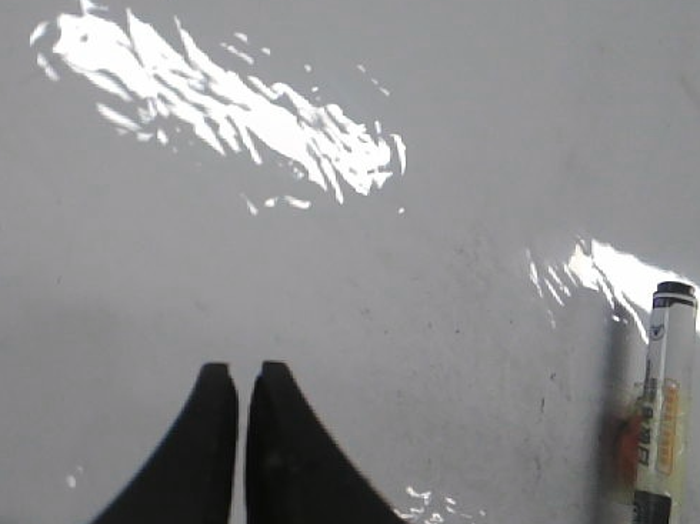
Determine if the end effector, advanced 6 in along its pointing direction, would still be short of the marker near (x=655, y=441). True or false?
false
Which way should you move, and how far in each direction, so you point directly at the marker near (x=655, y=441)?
5.8 in to the right and 3.8 in down
